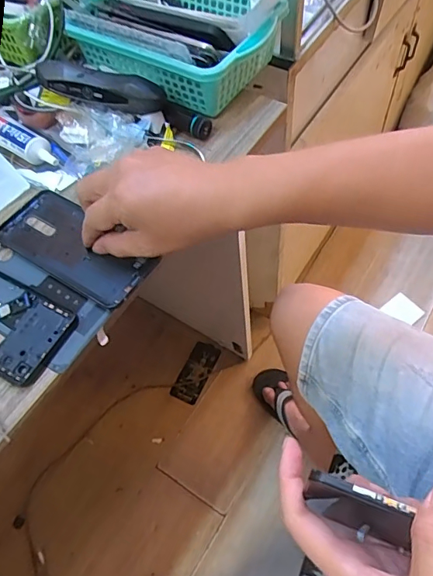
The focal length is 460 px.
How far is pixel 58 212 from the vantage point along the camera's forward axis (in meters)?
0.47

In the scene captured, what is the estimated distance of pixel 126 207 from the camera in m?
0.36

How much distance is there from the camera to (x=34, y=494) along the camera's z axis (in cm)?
103.8

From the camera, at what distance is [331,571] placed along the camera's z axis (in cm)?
27.2

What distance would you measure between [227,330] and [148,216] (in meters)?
0.76

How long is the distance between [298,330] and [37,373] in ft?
1.22

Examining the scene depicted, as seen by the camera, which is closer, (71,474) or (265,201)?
(265,201)

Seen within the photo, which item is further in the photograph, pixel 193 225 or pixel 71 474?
pixel 71 474

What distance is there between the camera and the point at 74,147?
19.39 inches

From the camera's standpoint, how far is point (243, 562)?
3.044ft

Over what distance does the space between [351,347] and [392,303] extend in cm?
69.5

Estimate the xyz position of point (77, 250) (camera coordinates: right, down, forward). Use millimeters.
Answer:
(-133, -37, 441)

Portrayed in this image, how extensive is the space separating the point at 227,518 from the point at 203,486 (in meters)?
0.08

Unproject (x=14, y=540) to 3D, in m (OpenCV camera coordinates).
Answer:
(-0.435, 0.545, 0.988)

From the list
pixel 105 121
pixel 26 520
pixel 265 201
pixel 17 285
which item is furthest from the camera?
pixel 26 520

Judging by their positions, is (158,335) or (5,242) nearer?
(5,242)

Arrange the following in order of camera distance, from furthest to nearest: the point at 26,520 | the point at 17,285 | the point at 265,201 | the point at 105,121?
the point at 26,520, the point at 105,121, the point at 17,285, the point at 265,201

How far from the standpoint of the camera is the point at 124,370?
1141mm

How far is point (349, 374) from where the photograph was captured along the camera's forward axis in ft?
1.80

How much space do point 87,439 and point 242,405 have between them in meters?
0.38

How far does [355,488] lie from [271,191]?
0.22m

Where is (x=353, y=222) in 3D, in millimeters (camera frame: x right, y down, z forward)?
(114, -55, 383)

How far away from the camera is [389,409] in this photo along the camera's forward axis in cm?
51.4
